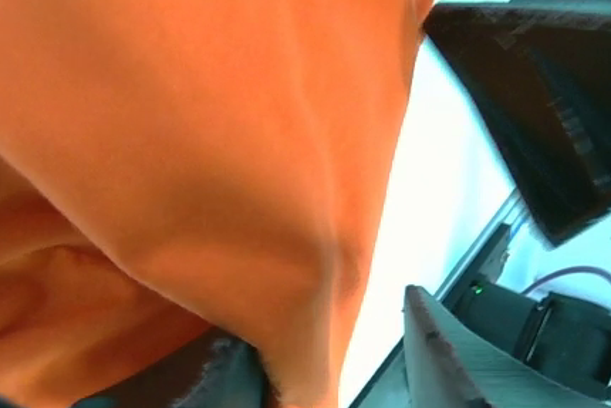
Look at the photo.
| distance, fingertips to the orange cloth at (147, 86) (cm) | 8 |
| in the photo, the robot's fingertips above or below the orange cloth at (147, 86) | below |
